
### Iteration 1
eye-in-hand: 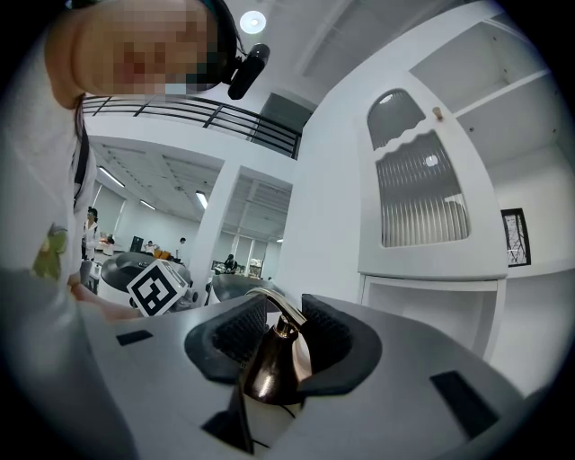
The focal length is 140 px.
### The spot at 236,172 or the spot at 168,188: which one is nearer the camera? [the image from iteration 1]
That's the spot at 236,172.

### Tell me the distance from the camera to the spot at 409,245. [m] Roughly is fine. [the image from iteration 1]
Depth: 0.2 metres.


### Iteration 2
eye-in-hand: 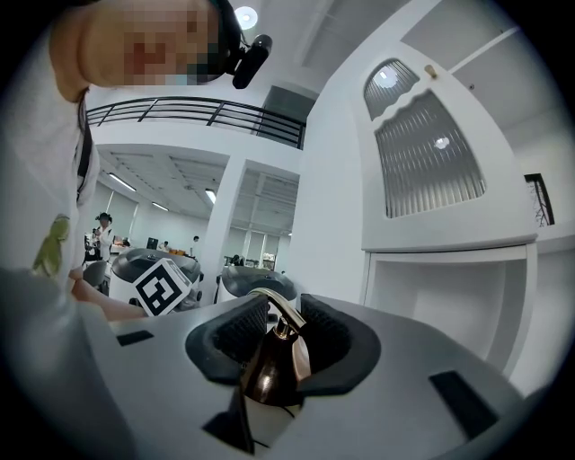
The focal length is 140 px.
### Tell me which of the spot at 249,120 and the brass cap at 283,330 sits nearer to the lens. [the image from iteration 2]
It looks like the brass cap at 283,330 is nearer.

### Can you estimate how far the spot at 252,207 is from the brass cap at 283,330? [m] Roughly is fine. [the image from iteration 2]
approx 3.7 metres

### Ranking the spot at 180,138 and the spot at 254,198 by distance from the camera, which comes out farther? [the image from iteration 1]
The spot at 254,198, it's more distant.

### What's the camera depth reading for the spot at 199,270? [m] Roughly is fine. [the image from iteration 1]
The spot at 199,270 sits about 1.2 metres away.

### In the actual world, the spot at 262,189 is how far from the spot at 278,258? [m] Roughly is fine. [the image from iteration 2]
My estimate is 3.1 metres.

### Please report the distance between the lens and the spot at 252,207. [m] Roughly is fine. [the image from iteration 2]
Somewhere near 3.6 metres.

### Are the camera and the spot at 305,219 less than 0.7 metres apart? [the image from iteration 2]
Nope

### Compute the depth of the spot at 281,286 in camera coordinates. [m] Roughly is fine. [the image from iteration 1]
That's 1.4 metres.

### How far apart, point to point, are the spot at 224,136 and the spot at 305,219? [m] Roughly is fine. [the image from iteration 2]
Roughly 1.6 metres.

